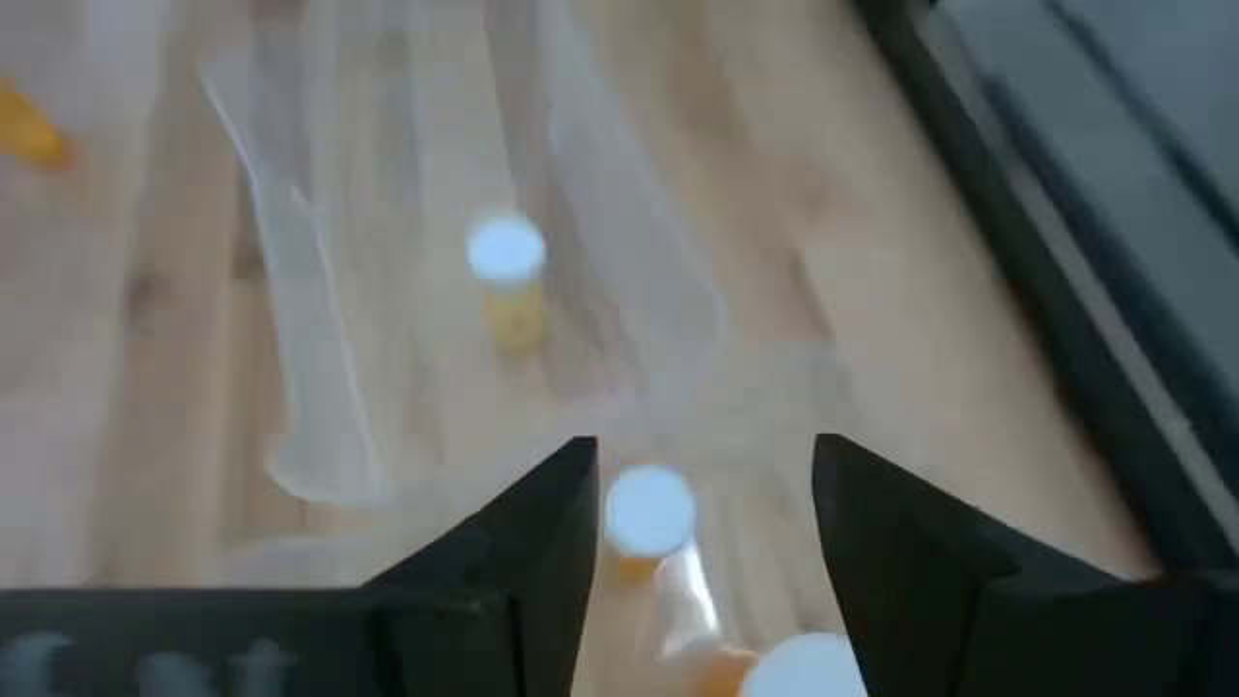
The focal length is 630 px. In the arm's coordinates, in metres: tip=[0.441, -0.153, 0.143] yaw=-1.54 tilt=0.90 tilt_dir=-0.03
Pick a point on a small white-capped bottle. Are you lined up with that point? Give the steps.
Small white-capped bottle: pixel (506, 239)
Spot straight below the gripper: (636, 566)
Gap right in the image ≈ -0.046 m
Gap up in the image ≈ 0.107 m
Image right, in the arm's axes = (cos(yaw), sin(yaw)) = (cos(-1.54), sin(-1.54)) = (0.031, -1.000)
Image up, in the arm's axes = (-sin(yaw), cos(yaw)) = (1.000, 0.031)
Move = gap right × image right + gap up × image up = -0.046 × (0.031, -1.000) + 0.107 × (1.000, 0.031) = (0.106, 0.049) m
Target = tip + move = (0.441, -0.153) + (0.106, 0.049) = (0.547, -0.104) m
Distance to move = √(0.106² + 0.049²) = 0.117 m
Lined up (within 0.02 m)? 0.117 ≥ 0.02, so no
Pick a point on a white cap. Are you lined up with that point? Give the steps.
White cap: pixel (651, 504)
Spot straight below the gripper: (636, 566)
Gap right in the image ≈ 0.003 m
Gap up in the image ≈ 0.016 m
Image right, in the arm's axes = (cos(yaw), sin(yaw)) = (cos(-1.54), sin(-1.54)) = (0.031, -1.000)
Image up, in the arm's axes = (-sin(yaw), cos(yaw)) = (1.000, 0.031)
Move = gap right × image right + gap up × image up = 0.003 × (0.031, -1.000) + 0.016 × (1.000, 0.031) = (0.016, -0.003) m
Target = tip + move = (0.441, -0.153) + (0.016, -0.003) = (0.457, -0.156) m
Distance to move = √(0.016² + (-0.003)²) = 0.016 m
Lined up (within 0.02 m)? 0.016 < 0.02, so yes
